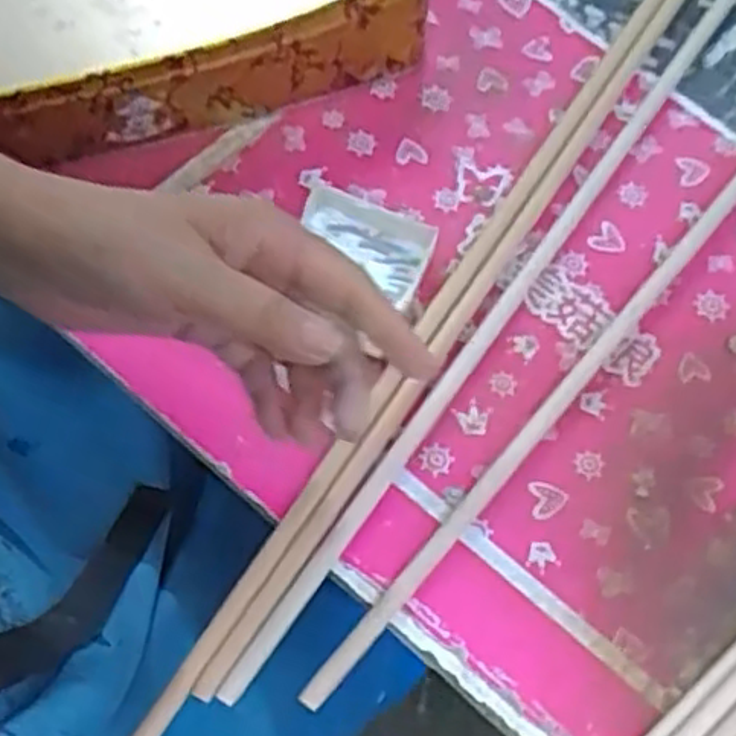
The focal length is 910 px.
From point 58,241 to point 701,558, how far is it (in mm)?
320

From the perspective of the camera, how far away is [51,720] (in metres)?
0.386

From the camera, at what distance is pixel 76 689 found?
40.3 cm

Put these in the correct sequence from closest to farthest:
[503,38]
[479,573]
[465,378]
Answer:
1. [479,573]
2. [465,378]
3. [503,38]

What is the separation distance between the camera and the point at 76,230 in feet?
1.160

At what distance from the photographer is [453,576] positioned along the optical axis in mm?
426

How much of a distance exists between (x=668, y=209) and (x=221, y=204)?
0.279 meters

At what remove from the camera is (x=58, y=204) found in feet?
1.173

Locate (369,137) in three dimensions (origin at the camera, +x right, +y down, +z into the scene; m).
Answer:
(0.002, -0.125, 0.544)

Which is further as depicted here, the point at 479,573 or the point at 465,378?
the point at 465,378

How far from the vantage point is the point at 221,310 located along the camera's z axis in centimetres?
36.4

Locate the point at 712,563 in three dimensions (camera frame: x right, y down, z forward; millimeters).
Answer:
(170, 96, 432)

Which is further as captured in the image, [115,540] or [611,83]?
[611,83]

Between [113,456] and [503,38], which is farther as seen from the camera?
[503,38]

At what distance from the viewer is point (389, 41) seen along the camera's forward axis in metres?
0.544

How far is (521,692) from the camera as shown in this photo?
399 millimetres

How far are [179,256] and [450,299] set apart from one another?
0.599ft

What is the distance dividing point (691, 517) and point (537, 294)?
0.145m

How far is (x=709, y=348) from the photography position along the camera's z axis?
49.0 cm

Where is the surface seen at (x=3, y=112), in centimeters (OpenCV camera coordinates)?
(-17.7, -12.0, 48.0)

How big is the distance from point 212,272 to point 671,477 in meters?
0.249

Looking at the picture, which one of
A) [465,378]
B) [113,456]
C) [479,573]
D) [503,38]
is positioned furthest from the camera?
[503,38]

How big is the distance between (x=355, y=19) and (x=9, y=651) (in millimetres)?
365
